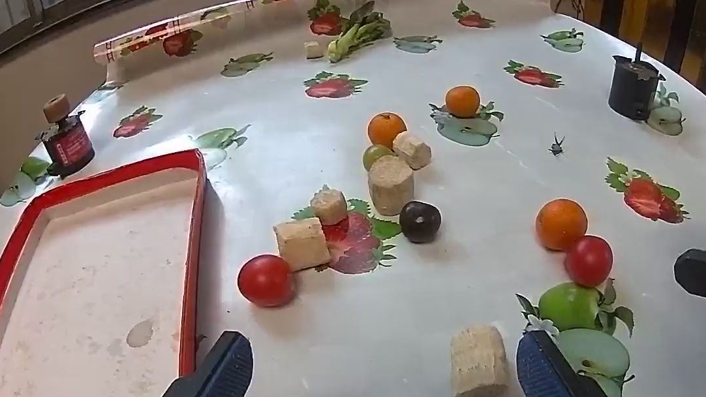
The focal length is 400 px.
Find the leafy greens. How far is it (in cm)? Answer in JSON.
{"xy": [358, 32], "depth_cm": 56.4}
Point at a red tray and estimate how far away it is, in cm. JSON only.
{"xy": [77, 296], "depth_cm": 24.3}
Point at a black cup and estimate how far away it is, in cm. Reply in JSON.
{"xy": [635, 85], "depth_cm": 37.8}
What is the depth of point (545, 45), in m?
0.588
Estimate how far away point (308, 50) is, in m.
0.543
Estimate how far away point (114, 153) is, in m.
0.402
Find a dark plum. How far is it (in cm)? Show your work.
Location: (420, 221)
Edges: (398, 216), (439, 229)
Size in the image = √((439 - 398)² + (229 - 216)²) = 43 px
True size ≈ 2.9 cm
Depth = focal length × true size / size in the image = 400 × 2.9 / 43 = 27.0 cm
